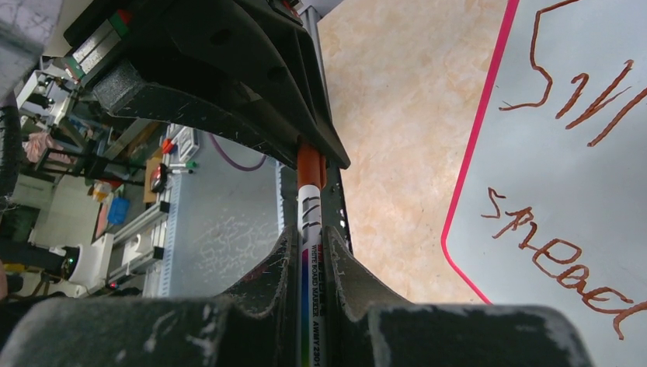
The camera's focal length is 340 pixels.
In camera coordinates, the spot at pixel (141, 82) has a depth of 11.2 cm.
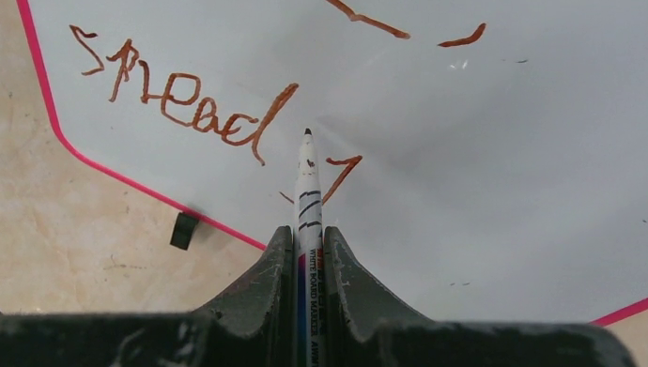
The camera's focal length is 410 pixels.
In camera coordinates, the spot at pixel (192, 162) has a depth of 24.3 cm.
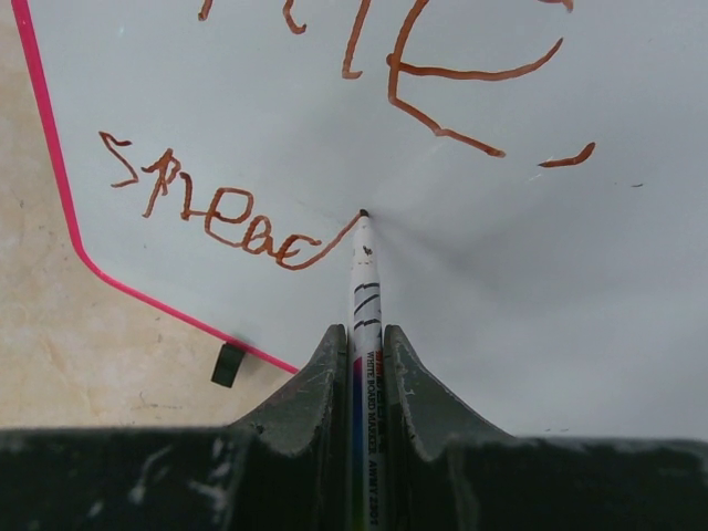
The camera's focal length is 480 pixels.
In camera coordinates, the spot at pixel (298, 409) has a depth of 8.1 cm.
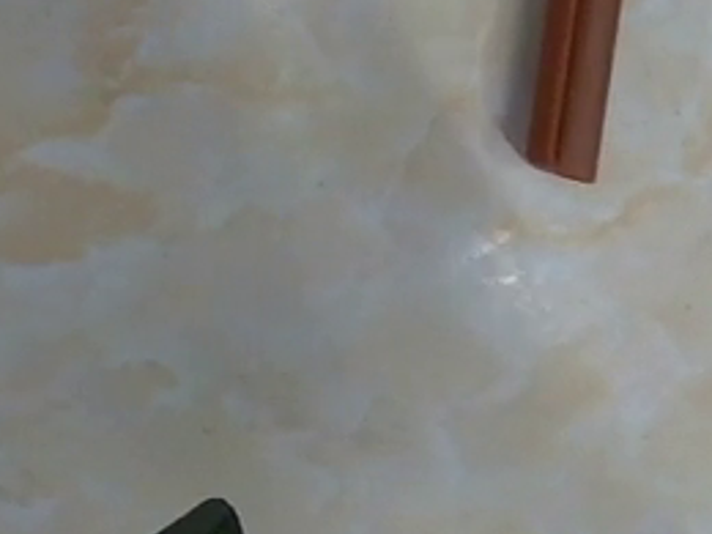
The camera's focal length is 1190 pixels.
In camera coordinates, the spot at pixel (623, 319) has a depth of 21.7 cm.
